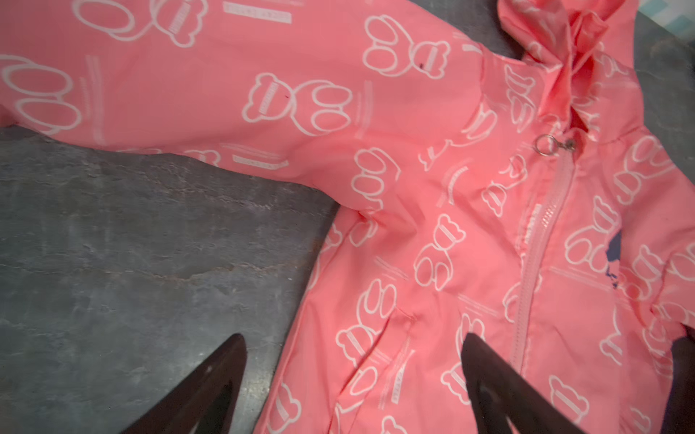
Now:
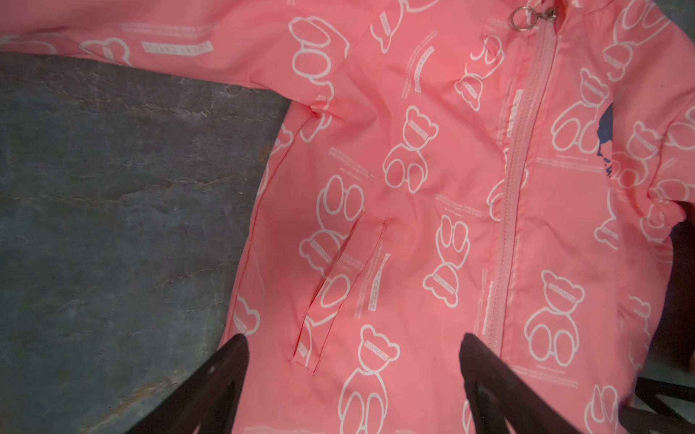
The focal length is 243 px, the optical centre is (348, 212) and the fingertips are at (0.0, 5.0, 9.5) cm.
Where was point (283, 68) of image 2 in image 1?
[343, 184]
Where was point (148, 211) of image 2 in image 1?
[212, 290]
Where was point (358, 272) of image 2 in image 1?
[386, 365]
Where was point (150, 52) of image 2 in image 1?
[237, 162]
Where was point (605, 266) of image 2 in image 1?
[609, 379]
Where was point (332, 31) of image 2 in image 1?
[388, 159]
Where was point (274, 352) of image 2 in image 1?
out of view
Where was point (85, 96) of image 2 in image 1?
[175, 186]
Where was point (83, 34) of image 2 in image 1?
[188, 145]
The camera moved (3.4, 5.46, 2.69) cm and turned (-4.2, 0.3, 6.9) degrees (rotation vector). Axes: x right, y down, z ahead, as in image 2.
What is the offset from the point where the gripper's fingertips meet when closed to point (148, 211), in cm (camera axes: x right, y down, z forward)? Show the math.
In image 1: (212, 290)
Lens distortion: small
Corrected for the turn = (212, 290) rotated by (4.2, -0.3, -6.9) degrees = (223, 286)
Parallax in x = 223 − 148 = 75 px
Pixels from centre = 223 − 348 = -125 px
Depth = (focal length × move right − pixels from centre × move ahead) / parallax = (243 × 3.4 − (-125) × 2.69) / 75 = (826.2 − (-336.25)) / 75 = 1162.45 / 75 = 15.5 cm
Right of the camera = (x − centre x) × depth / focal length = (148 − 348) × 15.5 / 243 = -12.8 cm
Down from the camera = (y − centre y) × depth / focal length = (211 − 212) × 15.5 / 243 = -0.1 cm
From the fingertips = (right, down, depth) − fingertips = (-12.8, -0.1, 15.5) − (0.0, 5.0, 9.5) = (-12.8, -5.1, 6.0) cm
Would the fingertips close on that exact spot? no
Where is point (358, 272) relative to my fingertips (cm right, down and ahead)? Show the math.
In image 1: (386, 365)
Lens distortion: small, but non-square pixels can throw off triangulation
Depth ≈ 17.2 cm
Right of the camera ≈ 0.7 cm
Down from the camera ≈ 4.0 cm
From the fingertips = (right, down, depth) − fingertips = (0.7, 4.0, 17.2) − (0.0, 5.0, 9.5) = (0.7, -1.0, 7.7) cm
Would the fingertips close on that exact spot? no
